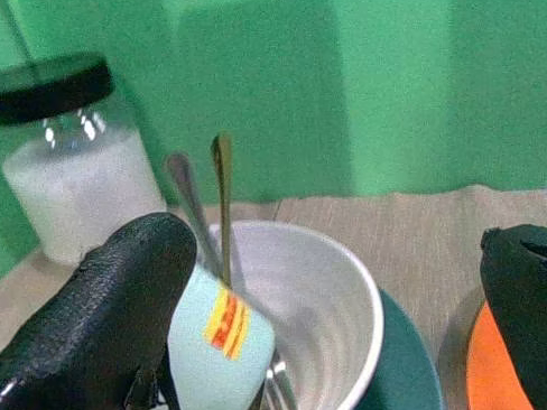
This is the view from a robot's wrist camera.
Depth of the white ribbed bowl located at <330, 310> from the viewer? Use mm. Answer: 241 millimeters
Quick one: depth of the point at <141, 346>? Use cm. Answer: 7.6 centimeters
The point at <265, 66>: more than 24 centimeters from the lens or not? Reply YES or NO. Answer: YES
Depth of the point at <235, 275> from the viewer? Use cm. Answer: 26.8 centimeters
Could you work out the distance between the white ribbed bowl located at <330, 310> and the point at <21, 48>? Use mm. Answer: 319 millimeters
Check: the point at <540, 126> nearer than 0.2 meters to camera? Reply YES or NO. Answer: NO
